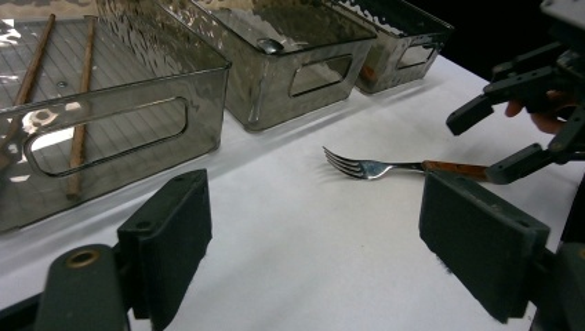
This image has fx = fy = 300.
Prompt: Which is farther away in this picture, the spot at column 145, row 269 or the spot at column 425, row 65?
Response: the spot at column 425, row 65

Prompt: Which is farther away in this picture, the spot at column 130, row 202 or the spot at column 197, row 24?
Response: the spot at column 197, row 24

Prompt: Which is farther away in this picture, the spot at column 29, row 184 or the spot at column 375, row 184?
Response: the spot at column 375, row 184

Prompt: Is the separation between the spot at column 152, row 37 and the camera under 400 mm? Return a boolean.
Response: true

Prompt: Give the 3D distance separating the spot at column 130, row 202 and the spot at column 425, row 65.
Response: 411 mm

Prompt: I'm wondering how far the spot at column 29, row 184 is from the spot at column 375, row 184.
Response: 238 mm

